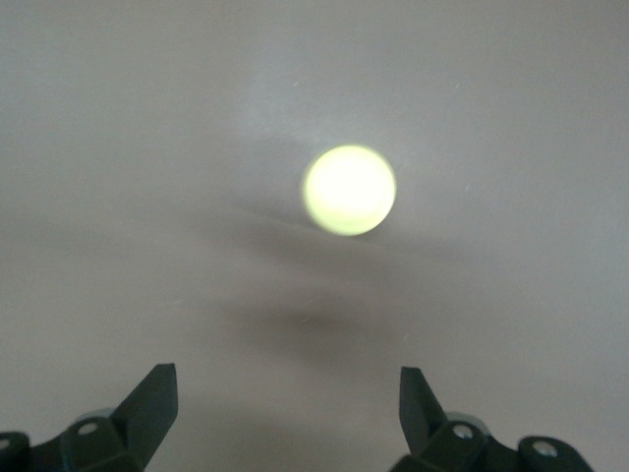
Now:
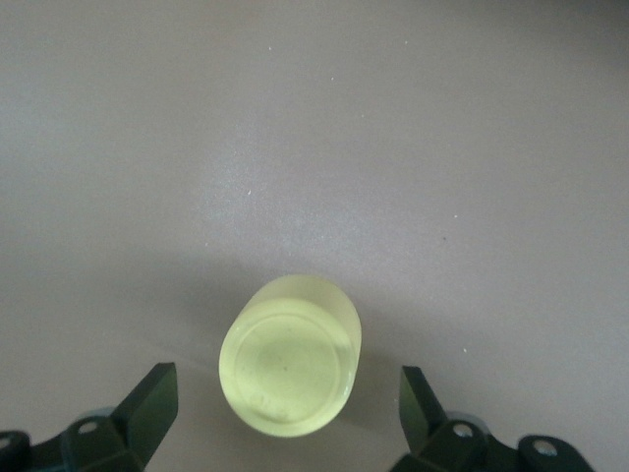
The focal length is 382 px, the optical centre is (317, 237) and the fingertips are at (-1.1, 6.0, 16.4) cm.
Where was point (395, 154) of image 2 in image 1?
[406, 40]
